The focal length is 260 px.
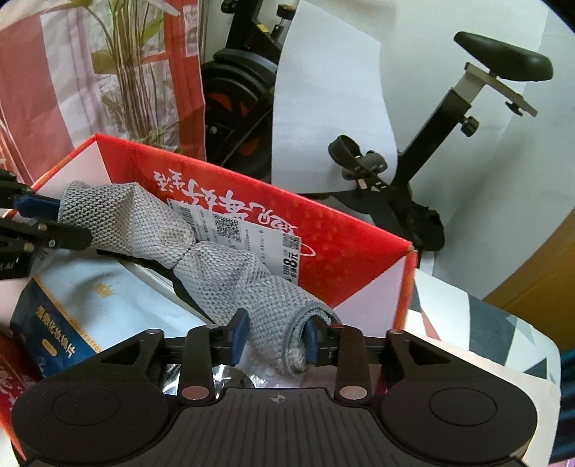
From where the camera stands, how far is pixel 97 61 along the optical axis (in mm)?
337

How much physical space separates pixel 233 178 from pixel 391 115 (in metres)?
0.827

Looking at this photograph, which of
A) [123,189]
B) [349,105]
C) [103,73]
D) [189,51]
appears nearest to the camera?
[123,189]

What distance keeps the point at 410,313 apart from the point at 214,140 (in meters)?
0.828

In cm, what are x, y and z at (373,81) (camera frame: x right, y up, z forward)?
(29.3, 50.6, 64.0)

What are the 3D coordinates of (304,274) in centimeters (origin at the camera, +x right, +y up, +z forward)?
(2.5, -1.9, 21.9)

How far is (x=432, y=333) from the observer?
0.845ft

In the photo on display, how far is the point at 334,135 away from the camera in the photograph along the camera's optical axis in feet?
2.033

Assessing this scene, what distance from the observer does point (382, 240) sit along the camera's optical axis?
162 mm

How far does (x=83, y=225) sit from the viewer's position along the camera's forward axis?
188 mm

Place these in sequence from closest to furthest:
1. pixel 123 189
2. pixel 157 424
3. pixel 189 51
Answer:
pixel 157 424, pixel 123 189, pixel 189 51

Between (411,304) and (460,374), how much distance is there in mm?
255

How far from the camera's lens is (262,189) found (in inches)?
6.96

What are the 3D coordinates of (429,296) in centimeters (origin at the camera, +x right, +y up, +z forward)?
(19.2, -5.5, 29.1)

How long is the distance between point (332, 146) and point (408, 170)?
25.9 cm

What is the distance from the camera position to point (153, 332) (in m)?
0.086

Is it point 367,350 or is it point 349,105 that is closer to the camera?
point 367,350

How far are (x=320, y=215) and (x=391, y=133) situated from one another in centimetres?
62.7

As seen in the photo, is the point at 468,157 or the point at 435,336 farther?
the point at 468,157

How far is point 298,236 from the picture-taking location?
193mm

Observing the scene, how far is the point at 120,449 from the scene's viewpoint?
34 mm

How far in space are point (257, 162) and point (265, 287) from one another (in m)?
0.791

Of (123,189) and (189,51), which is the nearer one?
(123,189)
